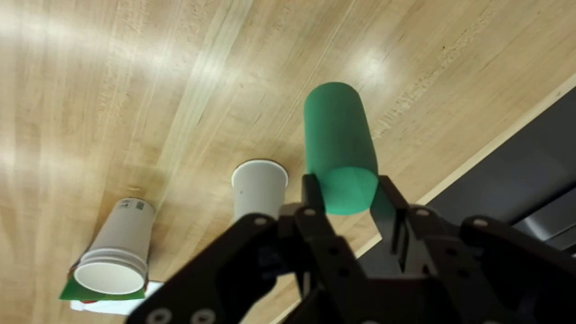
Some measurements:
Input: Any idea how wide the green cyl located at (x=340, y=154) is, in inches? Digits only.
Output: 1.4
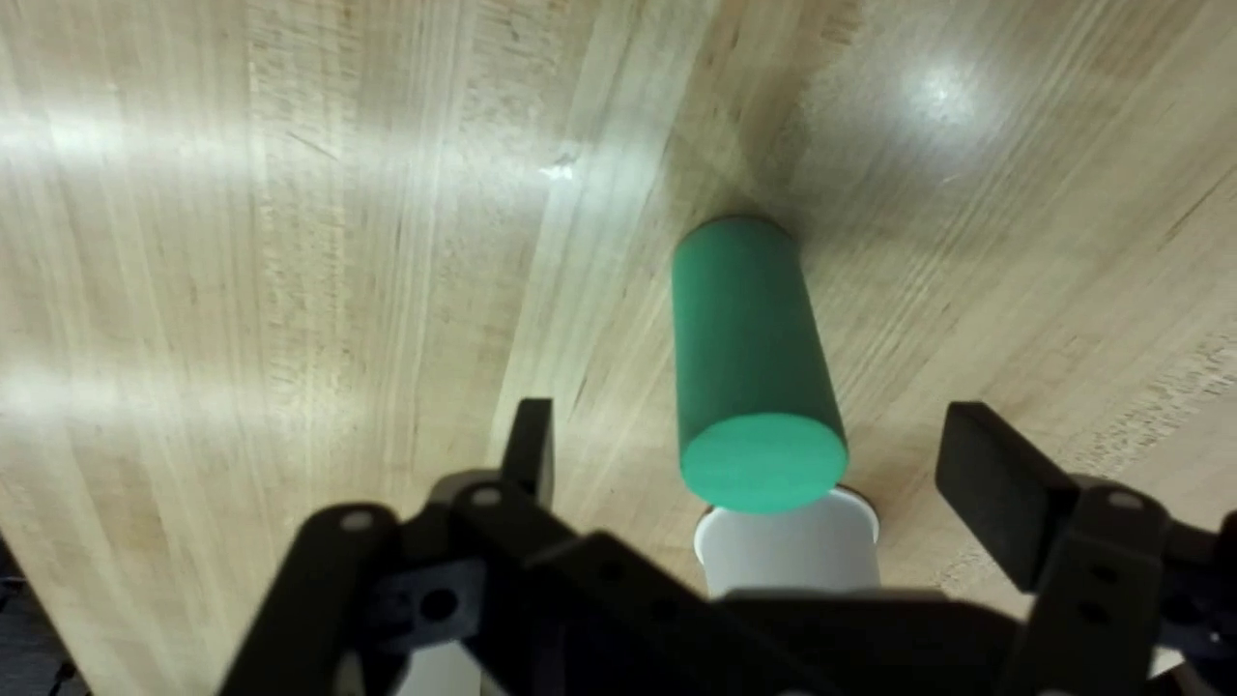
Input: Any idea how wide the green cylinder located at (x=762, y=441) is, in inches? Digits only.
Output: 1.4
